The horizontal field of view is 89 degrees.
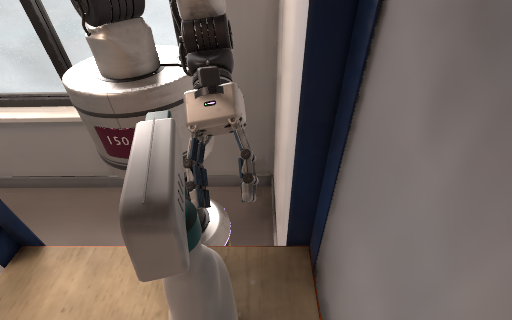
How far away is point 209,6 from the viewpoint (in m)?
0.379

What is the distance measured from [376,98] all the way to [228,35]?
30.3 centimetres

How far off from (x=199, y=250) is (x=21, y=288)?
34.9cm

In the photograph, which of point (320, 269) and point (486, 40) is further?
point (320, 269)

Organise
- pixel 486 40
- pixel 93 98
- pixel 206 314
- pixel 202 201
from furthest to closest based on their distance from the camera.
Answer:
pixel 93 98, pixel 202 201, pixel 206 314, pixel 486 40

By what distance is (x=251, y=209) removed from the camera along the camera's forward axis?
5.399ft

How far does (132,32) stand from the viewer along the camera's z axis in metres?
0.572

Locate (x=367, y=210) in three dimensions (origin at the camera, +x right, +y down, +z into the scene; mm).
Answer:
(80, 36, 186)

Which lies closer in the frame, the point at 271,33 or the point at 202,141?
the point at 202,141

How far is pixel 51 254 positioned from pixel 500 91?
0.517 m

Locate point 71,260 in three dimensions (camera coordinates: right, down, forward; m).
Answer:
(-0.271, 0.147, 0.381)

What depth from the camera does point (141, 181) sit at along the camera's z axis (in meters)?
0.121

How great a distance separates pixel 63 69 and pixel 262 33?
3.541 feet

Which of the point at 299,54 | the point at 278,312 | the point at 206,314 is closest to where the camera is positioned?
the point at 206,314

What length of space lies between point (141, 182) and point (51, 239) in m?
1.851

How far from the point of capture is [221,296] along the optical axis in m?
0.208

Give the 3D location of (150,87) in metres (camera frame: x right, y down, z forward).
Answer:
(-0.230, -0.158, 0.566)

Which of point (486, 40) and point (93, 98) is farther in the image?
point (93, 98)

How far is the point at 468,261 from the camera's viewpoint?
0.095 m

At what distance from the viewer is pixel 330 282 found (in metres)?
0.290

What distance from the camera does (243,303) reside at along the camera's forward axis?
0.330 m

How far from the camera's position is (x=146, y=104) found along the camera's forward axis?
1.885 ft

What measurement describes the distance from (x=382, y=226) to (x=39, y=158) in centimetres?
211.7
